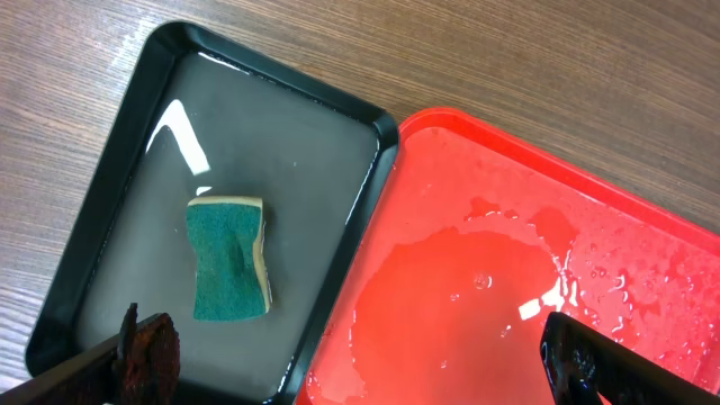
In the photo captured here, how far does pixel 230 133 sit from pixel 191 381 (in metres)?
0.206

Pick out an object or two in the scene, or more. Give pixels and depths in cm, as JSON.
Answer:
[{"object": "puddle", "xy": [461, 298], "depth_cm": 32.8}]

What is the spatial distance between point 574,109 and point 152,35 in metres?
0.347

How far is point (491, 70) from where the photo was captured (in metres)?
0.317

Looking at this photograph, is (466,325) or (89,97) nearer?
(89,97)

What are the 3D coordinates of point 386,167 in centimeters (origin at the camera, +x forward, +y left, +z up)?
(28.8, -2.0, 2.9)

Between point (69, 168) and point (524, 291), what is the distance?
15.46 inches

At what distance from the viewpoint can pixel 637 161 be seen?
345 millimetres

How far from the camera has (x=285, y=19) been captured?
28.9cm

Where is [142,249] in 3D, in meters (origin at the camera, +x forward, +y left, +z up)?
(0.284, 0.171, -0.036)

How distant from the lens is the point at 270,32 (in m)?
0.288

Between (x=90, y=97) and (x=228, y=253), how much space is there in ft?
0.520

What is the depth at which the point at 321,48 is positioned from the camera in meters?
0.295

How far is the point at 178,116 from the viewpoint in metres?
0.280

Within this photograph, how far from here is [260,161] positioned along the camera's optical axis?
29.2cm

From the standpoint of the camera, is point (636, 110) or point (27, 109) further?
point (636, 110)

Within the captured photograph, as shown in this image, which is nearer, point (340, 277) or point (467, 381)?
point (340, 277)

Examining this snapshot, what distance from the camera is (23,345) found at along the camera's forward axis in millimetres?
280
